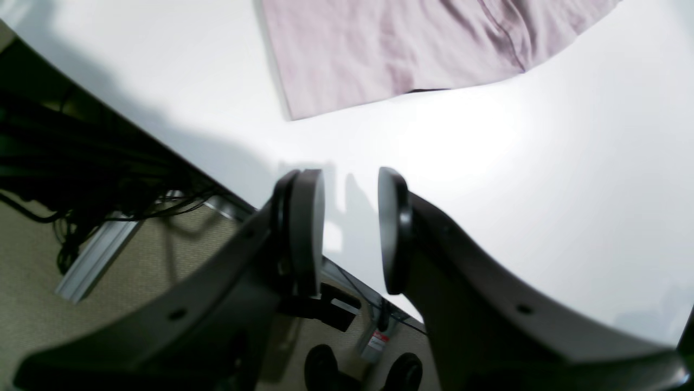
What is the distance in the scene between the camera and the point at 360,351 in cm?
102.3

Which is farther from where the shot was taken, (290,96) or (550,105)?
(550,105)

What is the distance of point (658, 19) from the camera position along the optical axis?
1.053 feet

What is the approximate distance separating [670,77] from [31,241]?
1.287 metres

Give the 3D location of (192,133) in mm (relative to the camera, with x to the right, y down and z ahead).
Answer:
(-100, -40, 191)

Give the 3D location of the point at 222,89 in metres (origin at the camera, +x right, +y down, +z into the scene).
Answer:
(-0.082, -0.069, 0.194)

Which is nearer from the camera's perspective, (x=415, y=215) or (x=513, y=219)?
(x=415, y=215)

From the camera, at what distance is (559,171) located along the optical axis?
0.297 meters

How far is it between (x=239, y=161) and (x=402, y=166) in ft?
0.408

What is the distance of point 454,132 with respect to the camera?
253mm

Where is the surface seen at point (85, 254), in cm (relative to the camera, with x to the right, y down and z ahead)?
(-68.0, 15.2, 76.1)

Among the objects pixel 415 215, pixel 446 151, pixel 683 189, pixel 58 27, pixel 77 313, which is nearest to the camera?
pixel 415 215

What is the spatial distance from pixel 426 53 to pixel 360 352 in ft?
3.349

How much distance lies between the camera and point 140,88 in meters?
0.179

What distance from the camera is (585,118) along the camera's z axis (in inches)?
11.83

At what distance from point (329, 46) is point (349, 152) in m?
0.077

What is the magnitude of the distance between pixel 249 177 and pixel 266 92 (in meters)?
0.059

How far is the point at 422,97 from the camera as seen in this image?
24.1 cm

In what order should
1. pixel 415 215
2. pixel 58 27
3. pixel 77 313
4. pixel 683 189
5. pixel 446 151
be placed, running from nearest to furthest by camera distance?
pixel 415 215 → pixel 58 27 → pixel 446 151 → pixel 683 189 → pixel 77 313

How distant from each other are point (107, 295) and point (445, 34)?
1.029 meters

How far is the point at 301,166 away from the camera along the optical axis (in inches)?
8.43

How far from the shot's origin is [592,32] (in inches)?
11.48

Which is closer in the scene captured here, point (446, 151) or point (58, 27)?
point (58, 27)
